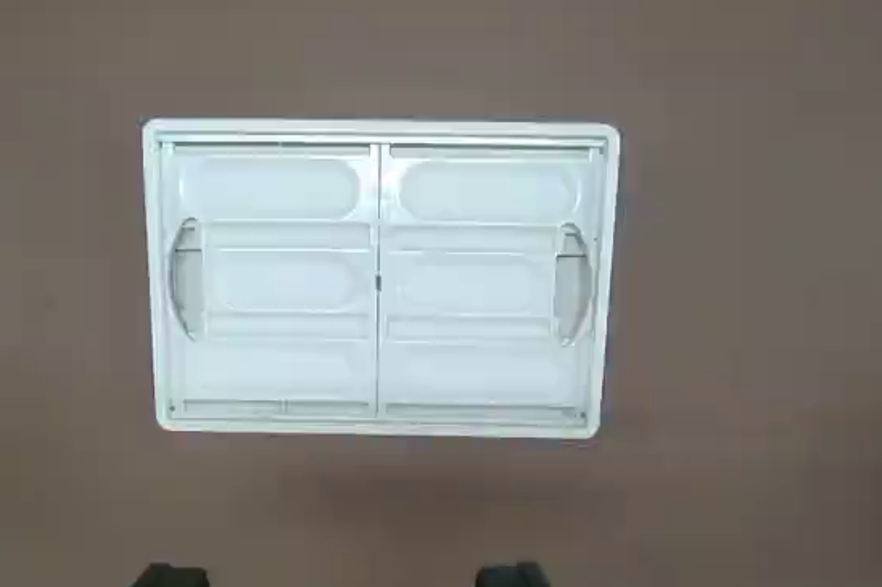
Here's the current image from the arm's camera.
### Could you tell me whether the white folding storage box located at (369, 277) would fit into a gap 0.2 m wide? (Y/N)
N.

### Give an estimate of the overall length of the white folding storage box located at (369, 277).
0.419 m.

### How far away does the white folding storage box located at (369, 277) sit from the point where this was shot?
0.573 m.

